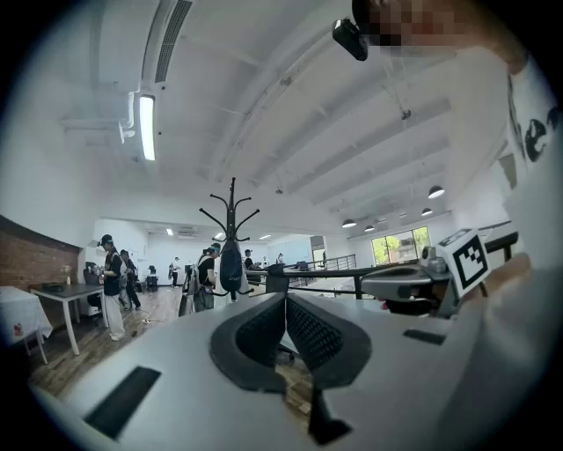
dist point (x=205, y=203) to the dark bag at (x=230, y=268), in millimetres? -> 3135 mm
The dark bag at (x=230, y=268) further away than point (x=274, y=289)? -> No
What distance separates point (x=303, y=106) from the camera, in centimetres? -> 177.7 cm
